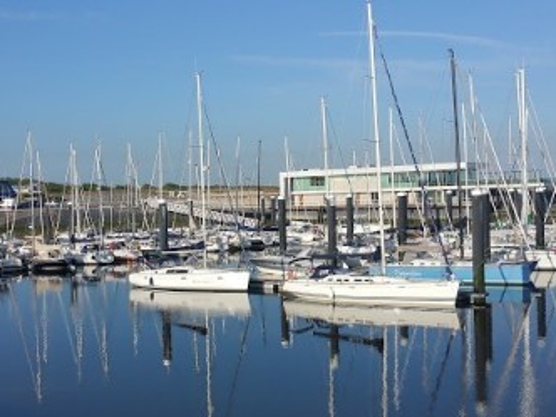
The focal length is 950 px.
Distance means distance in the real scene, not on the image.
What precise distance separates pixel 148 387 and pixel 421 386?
6.83 meters

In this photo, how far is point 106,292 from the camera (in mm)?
45820

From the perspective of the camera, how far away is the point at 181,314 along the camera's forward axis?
37285 mm

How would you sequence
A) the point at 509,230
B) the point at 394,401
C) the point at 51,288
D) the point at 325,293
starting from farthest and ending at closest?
the point at 509,230
the point at 51,288
the point at 325,293
the point at 394,401

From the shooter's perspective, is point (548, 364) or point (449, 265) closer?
point (548, 364)

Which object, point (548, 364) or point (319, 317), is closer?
point (548, 364)

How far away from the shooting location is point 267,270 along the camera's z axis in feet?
150

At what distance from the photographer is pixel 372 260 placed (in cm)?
5345

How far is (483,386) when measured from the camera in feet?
75.9

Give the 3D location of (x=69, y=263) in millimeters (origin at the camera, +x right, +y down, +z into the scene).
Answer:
(-12736, 3377, 57684)

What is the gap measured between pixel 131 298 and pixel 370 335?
15.1 meters

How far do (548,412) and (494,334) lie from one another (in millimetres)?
10552

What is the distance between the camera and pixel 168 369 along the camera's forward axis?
86.5ft

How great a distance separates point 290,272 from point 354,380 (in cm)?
1952

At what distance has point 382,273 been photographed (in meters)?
37.0

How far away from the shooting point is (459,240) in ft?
157

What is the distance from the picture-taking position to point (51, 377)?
2555cm

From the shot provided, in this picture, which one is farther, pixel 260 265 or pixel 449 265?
pixel 260 265

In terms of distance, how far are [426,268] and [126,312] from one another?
12.9 m

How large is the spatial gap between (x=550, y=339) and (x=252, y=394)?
37.3ft

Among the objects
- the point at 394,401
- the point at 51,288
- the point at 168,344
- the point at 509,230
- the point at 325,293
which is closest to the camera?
the point at 394,401

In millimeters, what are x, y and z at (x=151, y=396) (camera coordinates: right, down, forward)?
(-3066, 4550, 22880)

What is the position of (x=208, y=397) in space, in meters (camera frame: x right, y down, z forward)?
(-1.66, 4.53, 22.60)
